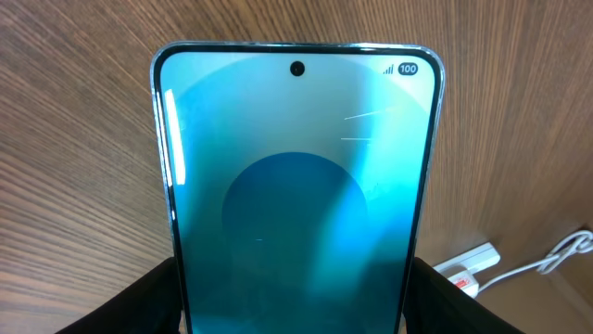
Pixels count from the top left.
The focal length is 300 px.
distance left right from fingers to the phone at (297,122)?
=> right: 1mm
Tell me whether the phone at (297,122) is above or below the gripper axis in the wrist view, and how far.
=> up: 49mm
